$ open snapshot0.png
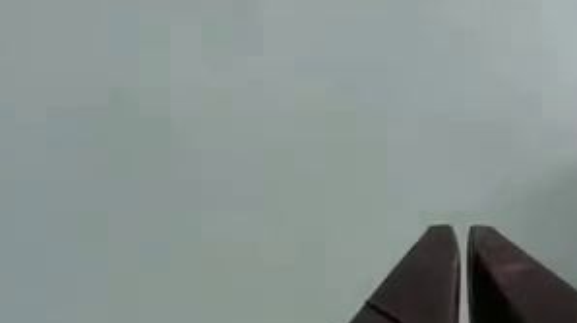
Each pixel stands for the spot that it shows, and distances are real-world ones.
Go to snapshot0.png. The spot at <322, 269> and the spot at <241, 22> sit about 13.5 cm from each other.
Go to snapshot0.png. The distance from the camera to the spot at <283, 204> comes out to 29.0 cm.
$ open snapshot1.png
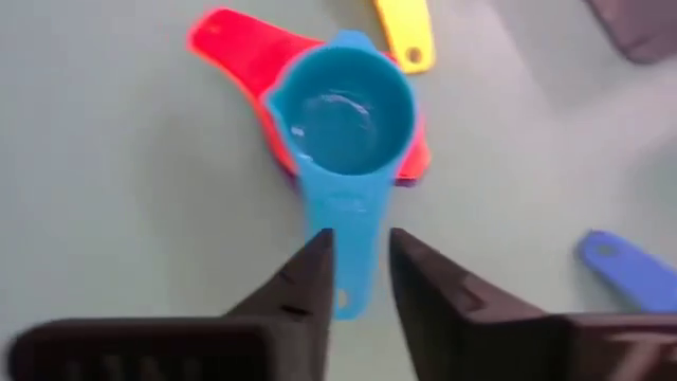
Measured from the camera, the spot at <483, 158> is 24.8 cm away.
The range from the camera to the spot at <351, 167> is 19.4 cm.
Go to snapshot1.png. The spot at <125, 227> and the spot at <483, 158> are 24.7 cm apart.
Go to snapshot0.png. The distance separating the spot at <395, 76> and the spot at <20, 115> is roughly 17.3 cm.
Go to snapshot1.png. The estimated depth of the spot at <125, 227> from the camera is 21.4 cm.
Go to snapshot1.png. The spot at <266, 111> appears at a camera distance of 17.1 cm.
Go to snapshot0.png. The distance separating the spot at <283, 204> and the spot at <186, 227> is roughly 4.2 cm.
